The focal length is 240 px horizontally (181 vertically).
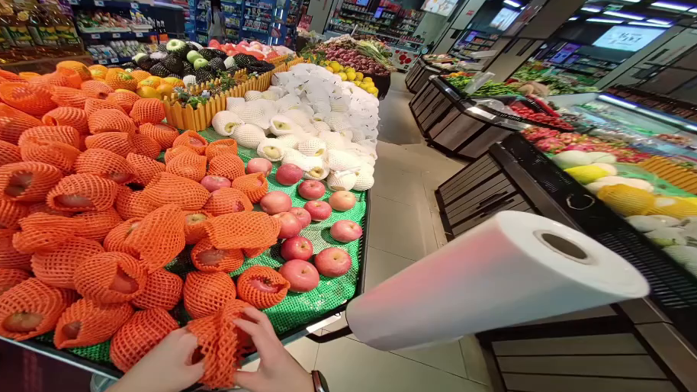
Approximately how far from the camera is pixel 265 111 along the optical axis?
2.457 feet

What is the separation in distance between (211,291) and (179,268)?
11.8cm

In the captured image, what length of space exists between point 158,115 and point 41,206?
0.44 meters

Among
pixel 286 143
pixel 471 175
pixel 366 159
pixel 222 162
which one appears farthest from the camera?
pixel 471 175

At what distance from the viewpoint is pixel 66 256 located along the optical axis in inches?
10.14

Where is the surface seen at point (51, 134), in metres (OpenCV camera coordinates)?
(-0.613, -0.175, 0.347)

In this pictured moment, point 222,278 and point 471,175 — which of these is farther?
point 471,175

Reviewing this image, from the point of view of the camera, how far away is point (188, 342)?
0.758ft

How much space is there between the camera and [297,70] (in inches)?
55.15

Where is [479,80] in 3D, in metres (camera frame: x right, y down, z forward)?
(1.662, -2.093, 4.019)

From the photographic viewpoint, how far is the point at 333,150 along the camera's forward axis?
80.6cm

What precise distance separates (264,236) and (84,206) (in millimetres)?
330

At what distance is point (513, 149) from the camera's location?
2.69 m

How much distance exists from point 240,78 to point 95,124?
0.69 meters

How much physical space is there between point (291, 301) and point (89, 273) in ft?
1.21

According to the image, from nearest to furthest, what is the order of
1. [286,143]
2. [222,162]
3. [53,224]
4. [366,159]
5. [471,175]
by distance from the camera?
1. [53,224]
2. [222,162]
3. [286,143]
4. [366,159]
5. [471,175]

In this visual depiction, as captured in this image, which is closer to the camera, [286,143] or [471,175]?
[286,143]

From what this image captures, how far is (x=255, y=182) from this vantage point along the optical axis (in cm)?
56.3

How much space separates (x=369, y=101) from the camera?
5.589 ft

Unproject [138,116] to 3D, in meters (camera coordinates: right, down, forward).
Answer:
(-0.586, -0.307, 0.546)

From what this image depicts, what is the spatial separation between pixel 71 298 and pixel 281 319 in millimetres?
365

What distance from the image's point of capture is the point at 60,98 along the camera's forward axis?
0.43 meters

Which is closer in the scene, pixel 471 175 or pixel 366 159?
pixel 366 159
